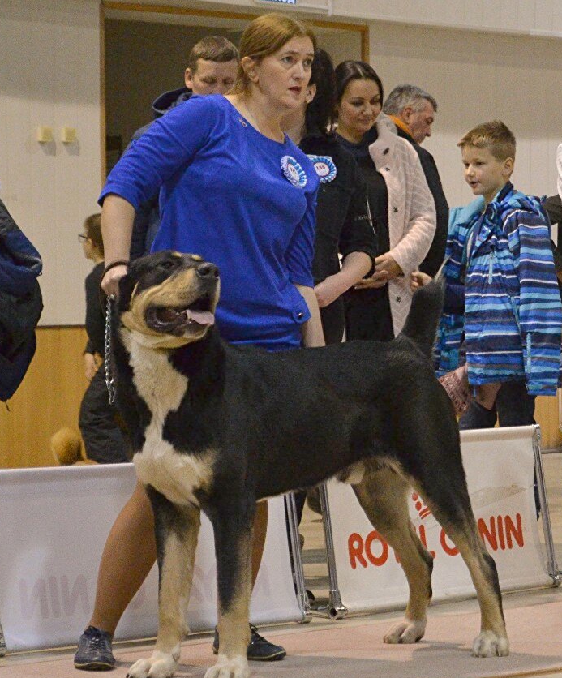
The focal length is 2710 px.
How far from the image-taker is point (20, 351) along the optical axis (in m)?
9.27

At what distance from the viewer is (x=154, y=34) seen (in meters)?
25.5

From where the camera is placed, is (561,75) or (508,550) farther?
(561,75)

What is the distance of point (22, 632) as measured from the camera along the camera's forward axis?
842 cm

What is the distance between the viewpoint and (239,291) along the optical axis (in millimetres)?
7784

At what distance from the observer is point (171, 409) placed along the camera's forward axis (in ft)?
23.7

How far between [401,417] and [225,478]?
98 cm

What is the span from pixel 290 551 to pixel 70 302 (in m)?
9.09

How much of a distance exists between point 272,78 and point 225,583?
151cm

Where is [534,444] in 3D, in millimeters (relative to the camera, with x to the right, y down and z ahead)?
(1005, 417, 10774)

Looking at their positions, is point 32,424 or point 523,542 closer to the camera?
point 523,542

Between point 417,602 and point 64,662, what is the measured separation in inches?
46.4

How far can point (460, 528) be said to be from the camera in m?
8.13

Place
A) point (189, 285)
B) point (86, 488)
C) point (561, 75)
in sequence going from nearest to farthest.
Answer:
1. point (189, 285)
2. point (86, 488)
3. point (561, 75)

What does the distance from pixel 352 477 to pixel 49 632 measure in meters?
1.12

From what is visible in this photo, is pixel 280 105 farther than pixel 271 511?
No

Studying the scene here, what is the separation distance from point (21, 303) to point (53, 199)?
9.18m

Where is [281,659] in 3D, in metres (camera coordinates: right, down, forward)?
(0.00, 0.96, 8.09)

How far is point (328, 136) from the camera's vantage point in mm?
10248

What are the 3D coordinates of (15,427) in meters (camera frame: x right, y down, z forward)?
(-1.74, 0.58, 17.83)

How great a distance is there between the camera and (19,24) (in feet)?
58.3

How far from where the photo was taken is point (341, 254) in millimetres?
10318

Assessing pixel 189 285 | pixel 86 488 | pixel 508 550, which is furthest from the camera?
pixel 508 550
